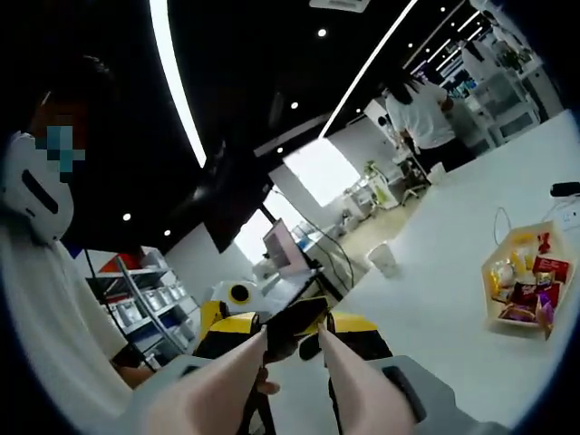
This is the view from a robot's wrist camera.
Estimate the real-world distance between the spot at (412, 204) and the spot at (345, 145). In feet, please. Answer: 10.2 feet
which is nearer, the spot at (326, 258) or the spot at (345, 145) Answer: The spot at (326, 258)
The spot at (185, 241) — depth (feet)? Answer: 13.4 feet
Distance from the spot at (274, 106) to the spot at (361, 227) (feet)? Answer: 10.3 feet
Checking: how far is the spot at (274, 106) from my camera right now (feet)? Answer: 10.2 feet
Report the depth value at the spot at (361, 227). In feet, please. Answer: 13.7 feet
